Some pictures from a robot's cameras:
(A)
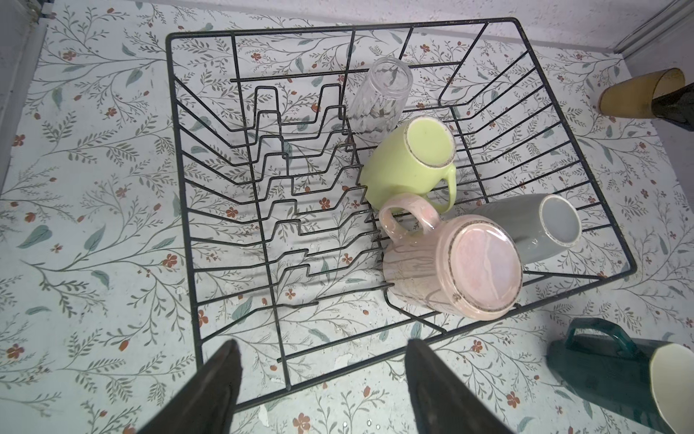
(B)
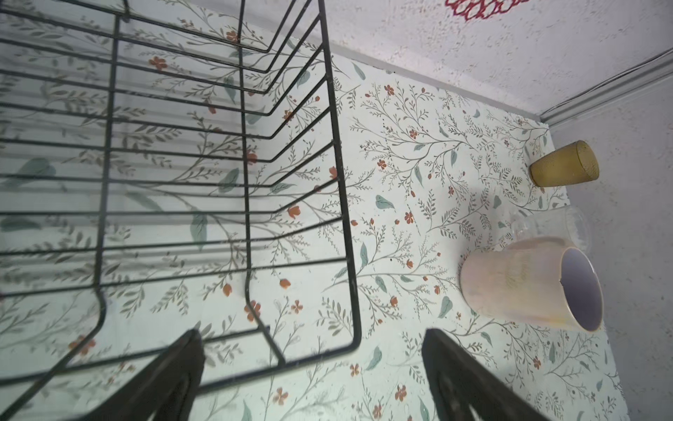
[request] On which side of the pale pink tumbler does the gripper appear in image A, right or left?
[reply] left
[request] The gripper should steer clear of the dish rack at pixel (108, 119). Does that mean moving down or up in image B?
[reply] down
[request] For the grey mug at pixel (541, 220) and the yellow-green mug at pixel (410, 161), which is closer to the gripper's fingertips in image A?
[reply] the yellow-green mug
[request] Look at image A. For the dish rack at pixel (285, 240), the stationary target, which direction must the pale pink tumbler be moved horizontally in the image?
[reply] left
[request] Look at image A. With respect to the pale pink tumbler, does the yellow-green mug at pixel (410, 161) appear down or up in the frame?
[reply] up
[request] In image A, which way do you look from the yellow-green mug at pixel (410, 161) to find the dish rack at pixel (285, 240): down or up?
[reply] down
